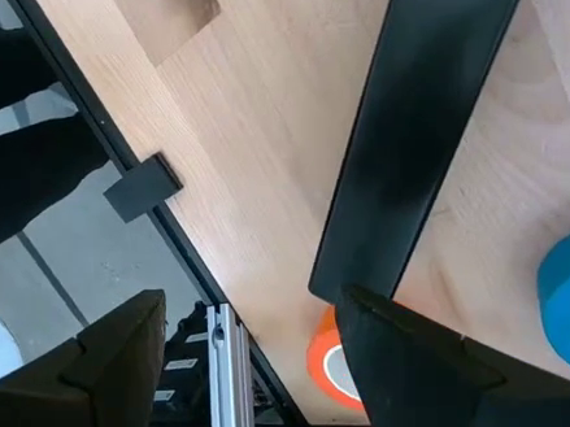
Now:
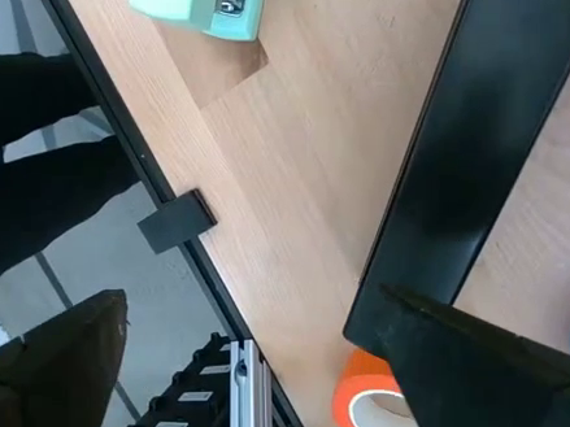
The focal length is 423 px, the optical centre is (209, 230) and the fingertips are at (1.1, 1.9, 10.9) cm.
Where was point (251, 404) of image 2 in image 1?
[229, 367]
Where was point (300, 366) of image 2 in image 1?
[276, 325]
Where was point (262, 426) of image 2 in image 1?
[242, 388]
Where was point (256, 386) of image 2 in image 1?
[234, 349]
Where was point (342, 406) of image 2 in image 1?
[317, 362]
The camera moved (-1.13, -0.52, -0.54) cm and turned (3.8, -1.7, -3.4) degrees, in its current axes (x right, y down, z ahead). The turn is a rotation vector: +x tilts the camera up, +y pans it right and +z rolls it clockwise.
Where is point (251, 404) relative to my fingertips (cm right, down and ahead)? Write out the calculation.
In image 1: (229, 367)
Lens distortion: small
Without the rotation = (229, 367) rotated by (-3.8, 1.7, 3.4) degrees = (233, 400)
Parallax in x = 233 - 251 = -18 px
Pixels from centre = 233 - 209 = 24 px
Depth = (focal length * move right - pixels from centre * move ahead) / parallax = (423 * (-1.13) - 24 * (-0.54)) / (-18) = (-477.99 - (-12.96)) / (-18) = -465.03 / (-18) = 25.8 cm
Right of the camera = (x - centre x) * depth / focal length = (251 - 209) * 25.8 / 423 = 2.6 cm
Down from the camera = (y - centre y) * depth / focal length = (404 - 230) * 25.8 / 423 = 10.6 cm
Offset = (right, down, depth) - fingertips = (2.6, 10.6, 25.8) - (1.1, 1.9, 10.9) = (1.5, 8.7, 14.9) cm
Between the fingers? no
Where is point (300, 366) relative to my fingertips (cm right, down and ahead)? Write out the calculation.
In image 1: (276, 325)
Lens distortion: small
Without the rotation = (276, 325) rotated by (-3.8, 1.7, 3.4) degrees = (283, 360)
Parallax in x = 283 - 300 = -17 px
Pixels from centre = 283 - 209 = 74 px
Depth = (focal length * move right - pixels from centre * move ahead) / parallax = (423 * (-1.13) - 74 * (-0.54)) / (-17) = (-477.99 - (-39.96)) / (-17) = -438.03 / (-17) = 25.8 cm
Right of the camera = (x - centre x) * depth / focal length = (300 - 209) * 25.8 / 423 = 5.6 cm
Down from the camera = (y - centre y) * depth / focal length = (366 - 230) * 25.8 / 423 = 8.3 cm
Offset = (right, down, depth) - fingertips = (5.6, 8.3, 25.8) - (1.1, 1.9, 10.9) = (4.5, 6.4, 14.9) cm
Between the fingers? no
